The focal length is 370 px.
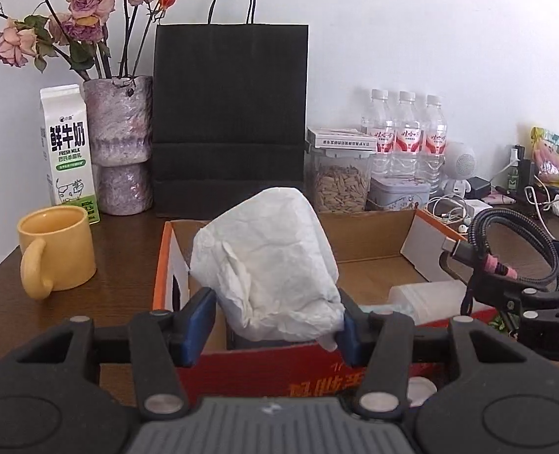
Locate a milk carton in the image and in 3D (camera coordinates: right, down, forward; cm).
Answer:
(69, 159), at (-32.9, -10.3, 50.3)

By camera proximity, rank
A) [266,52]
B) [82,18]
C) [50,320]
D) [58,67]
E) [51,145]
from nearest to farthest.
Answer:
[50,320], [82,18], [51,145], [266,52], [58,67]

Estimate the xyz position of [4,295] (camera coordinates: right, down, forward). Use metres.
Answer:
(-0.331, 0.088, 0.350)

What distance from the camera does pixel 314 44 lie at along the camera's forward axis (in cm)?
63.6

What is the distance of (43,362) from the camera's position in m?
0.076

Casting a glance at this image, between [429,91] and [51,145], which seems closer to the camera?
[51,145]

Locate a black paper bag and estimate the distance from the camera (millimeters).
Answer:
(231, 119), 571 millimeters

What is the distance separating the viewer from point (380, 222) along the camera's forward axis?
0.470 meters

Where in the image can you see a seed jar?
[339, 177]

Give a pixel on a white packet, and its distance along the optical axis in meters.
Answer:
[428,295], 0.329 meters

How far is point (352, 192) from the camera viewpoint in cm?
63.1

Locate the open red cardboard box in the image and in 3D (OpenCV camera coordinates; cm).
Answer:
[324,375], at (3.2, 10.4, 24.3)

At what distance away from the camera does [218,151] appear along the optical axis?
0.586 m

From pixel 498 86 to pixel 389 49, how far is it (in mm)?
300

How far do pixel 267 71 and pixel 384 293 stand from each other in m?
0.378

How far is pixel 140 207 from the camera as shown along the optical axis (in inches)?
24.31

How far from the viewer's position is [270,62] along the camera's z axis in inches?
21.34

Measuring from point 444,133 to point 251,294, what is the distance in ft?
2.272

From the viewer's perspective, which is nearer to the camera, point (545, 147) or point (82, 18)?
point (82, 18)

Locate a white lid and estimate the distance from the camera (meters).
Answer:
(420,391), 0.255 meters

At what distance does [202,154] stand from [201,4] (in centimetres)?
29.2

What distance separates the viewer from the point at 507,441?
4.5cm

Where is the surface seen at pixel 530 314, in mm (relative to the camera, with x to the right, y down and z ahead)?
(111, 40, 132)
